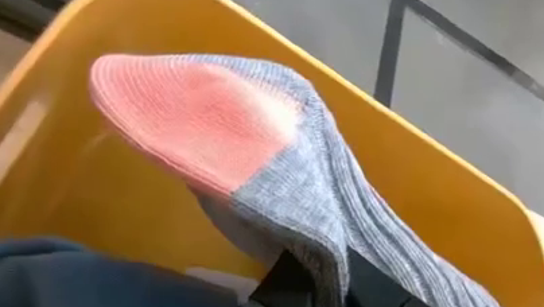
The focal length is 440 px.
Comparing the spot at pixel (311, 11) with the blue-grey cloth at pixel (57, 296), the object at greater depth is the spot at pixel (311, 11).
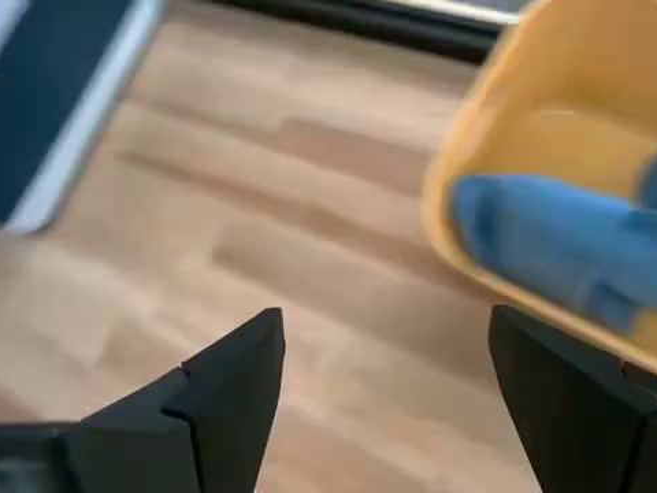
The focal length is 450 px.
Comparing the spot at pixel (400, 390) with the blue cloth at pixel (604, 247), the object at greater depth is the spot at pixel (400, 390).
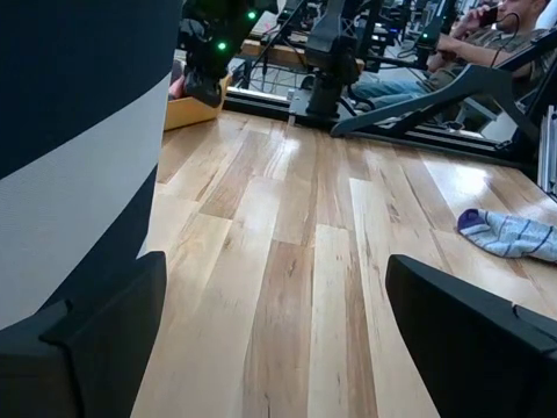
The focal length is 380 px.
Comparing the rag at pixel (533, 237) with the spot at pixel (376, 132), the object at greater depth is the spot at pixel (376, 132).
